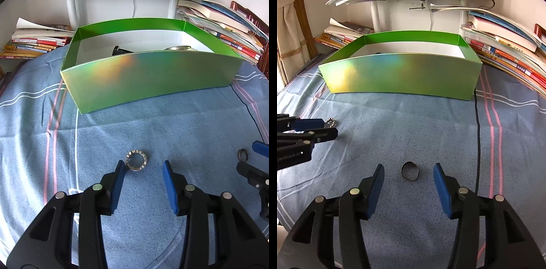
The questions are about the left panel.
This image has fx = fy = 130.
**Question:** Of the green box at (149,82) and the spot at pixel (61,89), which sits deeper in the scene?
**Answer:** the spot at pixel (61,89)

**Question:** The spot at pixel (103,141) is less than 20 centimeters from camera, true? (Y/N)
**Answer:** Y

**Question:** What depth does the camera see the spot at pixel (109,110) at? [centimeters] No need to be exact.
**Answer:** roughly 16 centimeters

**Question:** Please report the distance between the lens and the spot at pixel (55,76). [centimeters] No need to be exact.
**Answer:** roughly 21 centimeters

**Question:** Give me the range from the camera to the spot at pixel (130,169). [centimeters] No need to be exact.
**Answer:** roughly 13 centimeters

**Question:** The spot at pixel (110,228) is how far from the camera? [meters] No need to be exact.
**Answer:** roughly 0.10 meters

